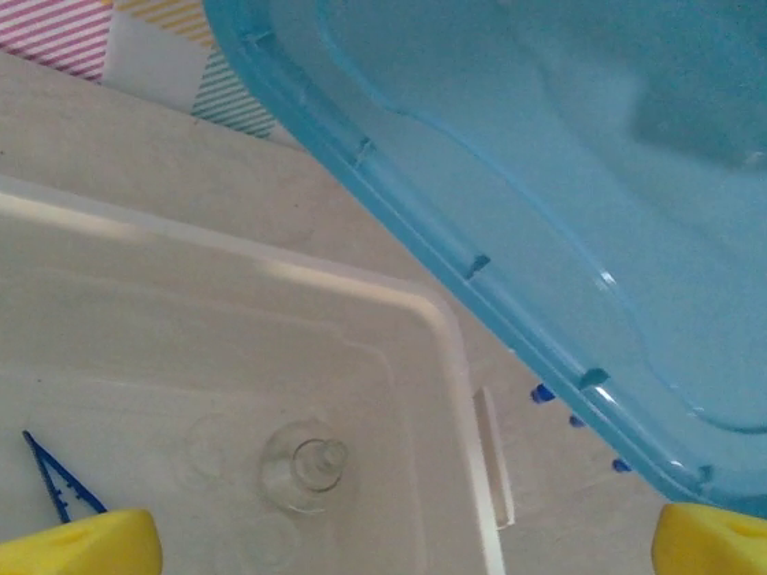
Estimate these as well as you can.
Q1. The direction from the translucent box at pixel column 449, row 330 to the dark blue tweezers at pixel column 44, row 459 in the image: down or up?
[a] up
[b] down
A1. [b]

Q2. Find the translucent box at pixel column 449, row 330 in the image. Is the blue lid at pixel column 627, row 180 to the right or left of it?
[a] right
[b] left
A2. [a]

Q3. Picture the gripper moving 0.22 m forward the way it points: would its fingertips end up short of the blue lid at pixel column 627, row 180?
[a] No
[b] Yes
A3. [a]

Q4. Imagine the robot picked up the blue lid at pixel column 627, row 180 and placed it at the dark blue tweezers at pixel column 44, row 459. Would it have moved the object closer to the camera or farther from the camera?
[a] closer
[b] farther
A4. [b]

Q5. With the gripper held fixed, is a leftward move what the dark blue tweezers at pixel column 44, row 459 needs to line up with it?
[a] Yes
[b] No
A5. [b]

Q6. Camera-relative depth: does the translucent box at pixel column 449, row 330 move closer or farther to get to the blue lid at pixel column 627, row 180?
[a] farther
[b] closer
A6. [b]

